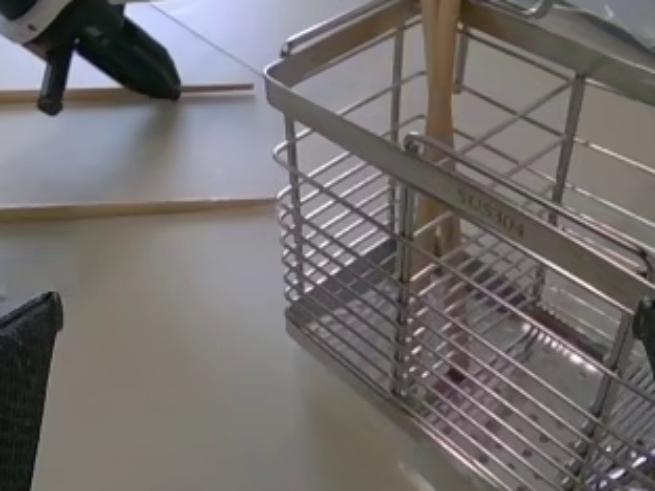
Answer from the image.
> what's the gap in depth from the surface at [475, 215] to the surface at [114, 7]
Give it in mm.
244 millimetres.
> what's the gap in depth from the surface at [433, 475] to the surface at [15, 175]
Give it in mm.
145 millimetres.
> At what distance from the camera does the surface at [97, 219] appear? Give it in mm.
429 millimetres.
